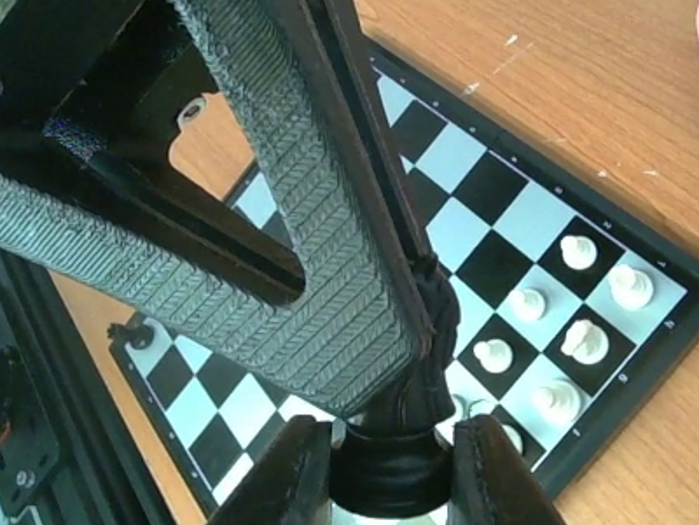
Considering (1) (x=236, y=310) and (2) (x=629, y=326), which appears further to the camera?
(2) (x=629, y=326)

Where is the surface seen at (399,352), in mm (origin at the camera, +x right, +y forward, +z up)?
(6, 83, -11)

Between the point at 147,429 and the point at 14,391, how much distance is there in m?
0.147

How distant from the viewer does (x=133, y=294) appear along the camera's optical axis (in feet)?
0.286

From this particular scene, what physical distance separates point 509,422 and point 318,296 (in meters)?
0.268

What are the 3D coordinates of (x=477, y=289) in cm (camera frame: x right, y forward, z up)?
(6.7, 35.4, -1.4)

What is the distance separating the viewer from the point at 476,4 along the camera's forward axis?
420 millimetres

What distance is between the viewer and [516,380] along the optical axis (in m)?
0.330

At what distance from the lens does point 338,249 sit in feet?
0.265

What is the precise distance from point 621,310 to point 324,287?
0.263 metres

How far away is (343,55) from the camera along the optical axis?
9.4 centimetres

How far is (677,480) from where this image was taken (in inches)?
11.72

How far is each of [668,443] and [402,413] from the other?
0.261m

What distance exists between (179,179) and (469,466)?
68 mm

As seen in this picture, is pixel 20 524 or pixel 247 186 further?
pixel 20 524

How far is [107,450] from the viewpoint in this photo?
504mm

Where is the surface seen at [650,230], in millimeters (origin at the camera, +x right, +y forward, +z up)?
(142, 314, 15)

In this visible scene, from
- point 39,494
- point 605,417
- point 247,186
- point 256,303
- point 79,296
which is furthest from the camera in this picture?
point 79,296

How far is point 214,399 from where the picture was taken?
0.432 metres

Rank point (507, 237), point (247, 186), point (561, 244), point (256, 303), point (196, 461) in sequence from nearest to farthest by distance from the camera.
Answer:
point (256, 303) → point (561, 244) → point (507, 237) → point (196, 461) → point (247, 186)

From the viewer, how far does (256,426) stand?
40.9 centimetres

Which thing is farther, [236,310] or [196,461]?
[196,461]
